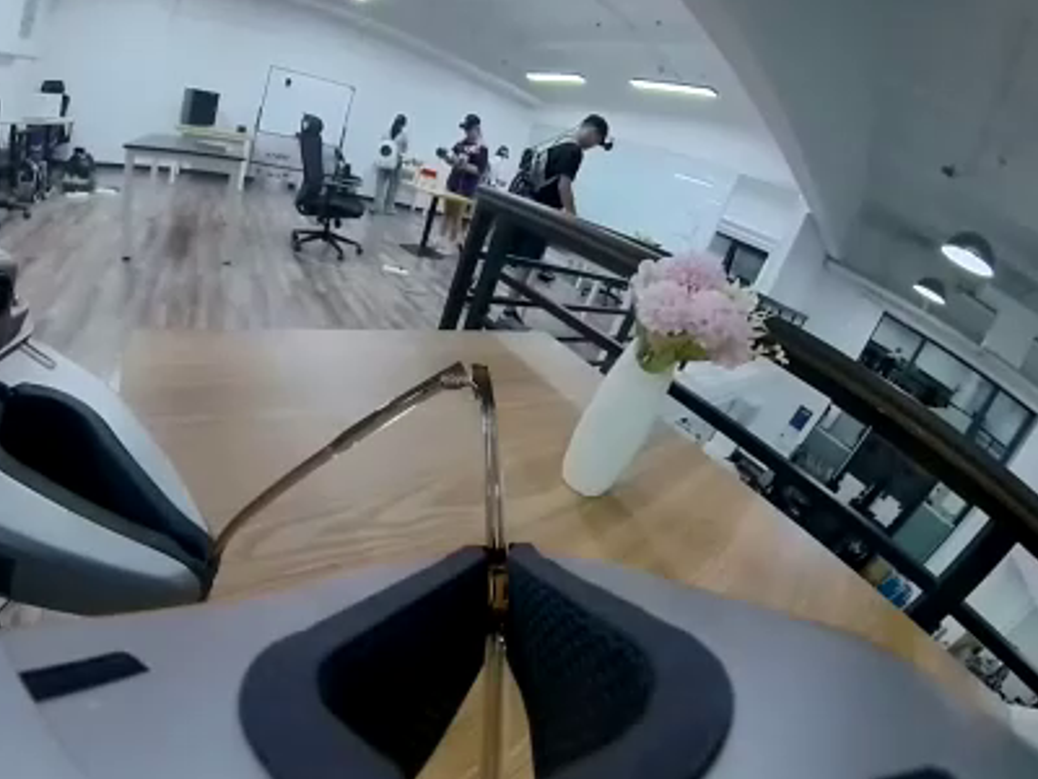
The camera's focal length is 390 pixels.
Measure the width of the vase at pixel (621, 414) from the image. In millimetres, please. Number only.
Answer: 74
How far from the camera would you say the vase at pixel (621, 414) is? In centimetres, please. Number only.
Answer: 40.4
